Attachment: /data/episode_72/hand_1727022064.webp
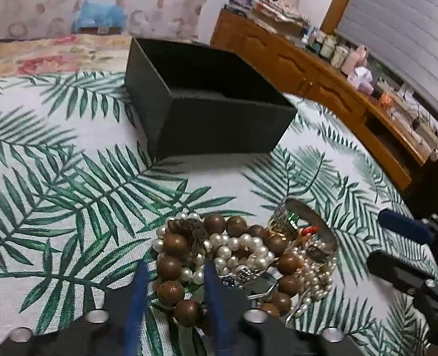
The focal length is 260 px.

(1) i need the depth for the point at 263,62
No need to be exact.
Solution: The depth is 166 cm.
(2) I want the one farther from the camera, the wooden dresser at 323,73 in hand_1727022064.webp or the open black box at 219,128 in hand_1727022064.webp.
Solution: Looks like the wooden dresser.
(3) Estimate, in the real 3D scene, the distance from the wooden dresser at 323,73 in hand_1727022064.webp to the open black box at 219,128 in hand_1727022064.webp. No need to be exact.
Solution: About 137 cm, straight-line.
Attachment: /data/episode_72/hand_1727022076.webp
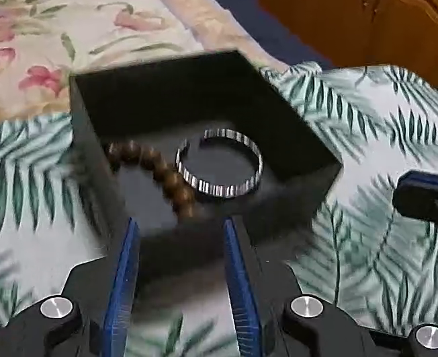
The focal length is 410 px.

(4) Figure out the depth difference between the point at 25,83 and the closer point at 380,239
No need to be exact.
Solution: 47 cm, approximately.
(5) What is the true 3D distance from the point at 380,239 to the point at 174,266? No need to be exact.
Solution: Looks like 15 cm.
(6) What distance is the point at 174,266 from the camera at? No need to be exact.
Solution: It's 22 cm away.
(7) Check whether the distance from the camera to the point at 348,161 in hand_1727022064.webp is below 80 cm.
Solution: yes
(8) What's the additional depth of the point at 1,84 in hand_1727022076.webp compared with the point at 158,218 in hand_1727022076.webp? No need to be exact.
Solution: Roughly 48 cm farther from the camera.
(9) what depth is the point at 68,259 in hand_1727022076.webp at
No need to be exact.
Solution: Roughly 22 cm from the viewpoint.
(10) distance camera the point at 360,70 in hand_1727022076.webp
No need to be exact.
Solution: The camera is 43 cm from the point at 360,70 in hand_1727022076.webp.
